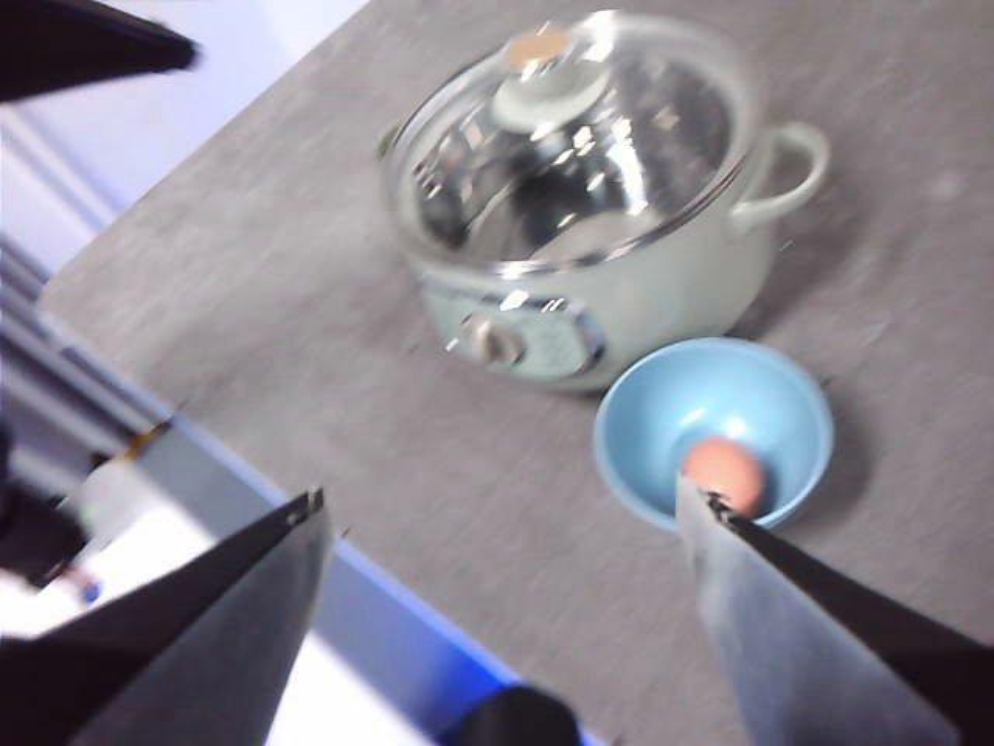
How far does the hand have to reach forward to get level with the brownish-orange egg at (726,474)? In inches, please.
8.5
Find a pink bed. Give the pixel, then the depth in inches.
Not visible
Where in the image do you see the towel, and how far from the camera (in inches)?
Not visible
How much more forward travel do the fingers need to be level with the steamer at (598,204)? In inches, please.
17.0
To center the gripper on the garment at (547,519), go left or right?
No garment in view
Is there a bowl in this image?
Yes
